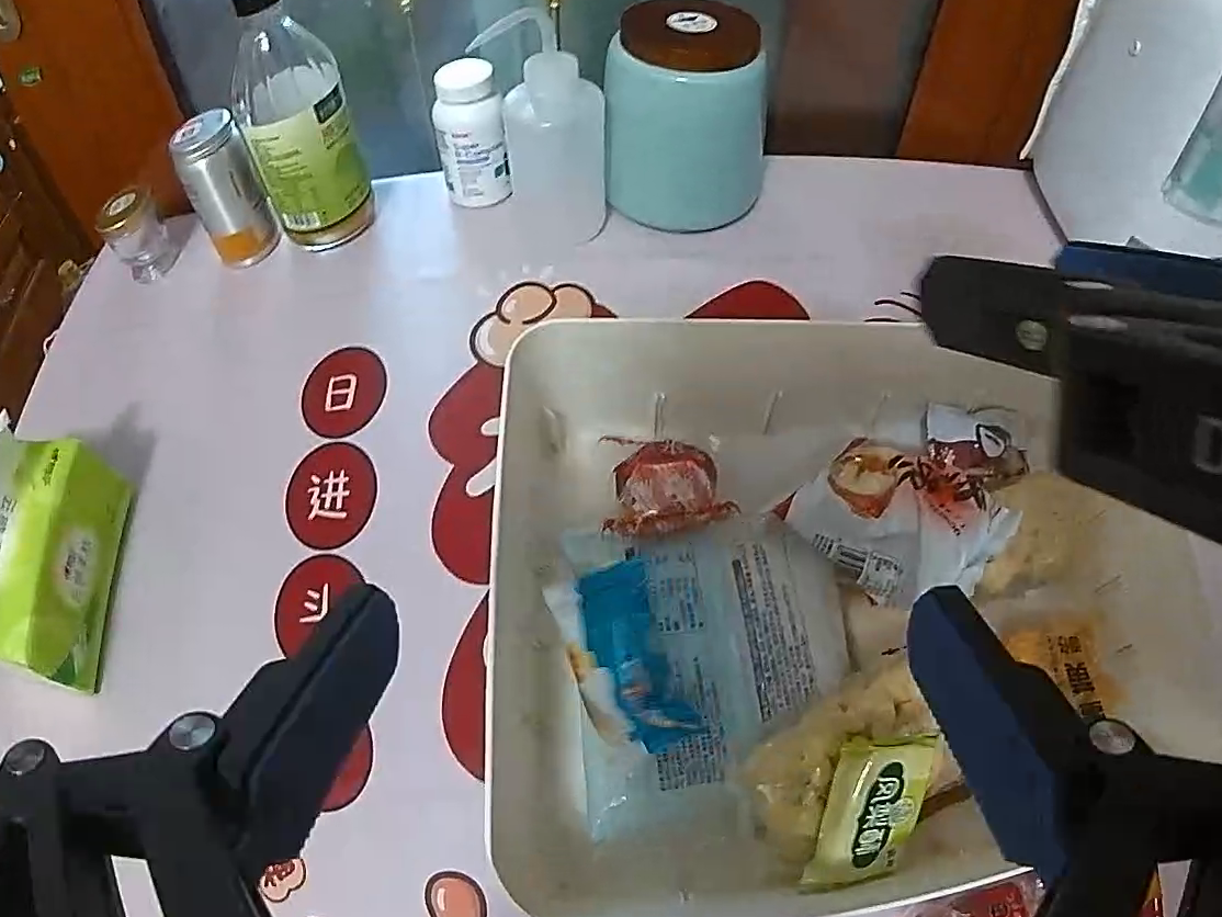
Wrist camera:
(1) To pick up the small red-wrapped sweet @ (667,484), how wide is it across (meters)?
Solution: About 0.05 m across.
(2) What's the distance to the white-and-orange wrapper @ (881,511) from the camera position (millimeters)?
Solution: About 281 mm.
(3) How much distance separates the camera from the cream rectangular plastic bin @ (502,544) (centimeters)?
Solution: Around 24 cm.
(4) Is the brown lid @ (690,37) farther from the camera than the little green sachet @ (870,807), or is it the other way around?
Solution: The brown lid sits farther back.
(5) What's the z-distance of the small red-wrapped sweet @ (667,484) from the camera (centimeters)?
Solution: Estimated at 29 cm.
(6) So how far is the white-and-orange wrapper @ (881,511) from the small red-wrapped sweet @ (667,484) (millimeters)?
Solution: They're about 95 mm apart.
